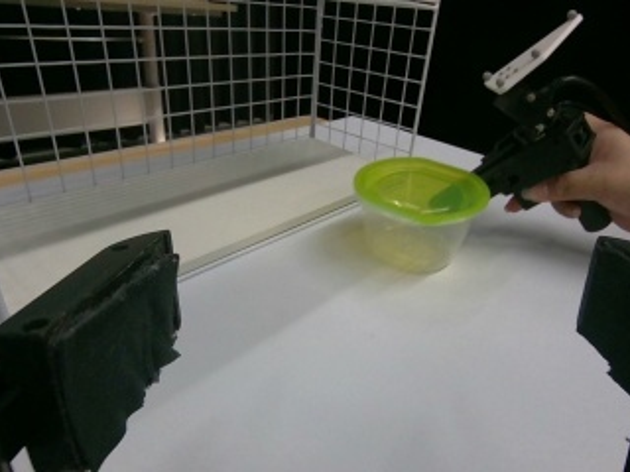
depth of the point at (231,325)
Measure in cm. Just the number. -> 27.2
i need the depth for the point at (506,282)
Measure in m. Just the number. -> 0.336
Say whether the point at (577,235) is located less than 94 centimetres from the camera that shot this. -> yes
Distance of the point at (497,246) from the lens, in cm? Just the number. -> 38.7
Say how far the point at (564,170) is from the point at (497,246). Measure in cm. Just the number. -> 9.1
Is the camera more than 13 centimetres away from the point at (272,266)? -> yes
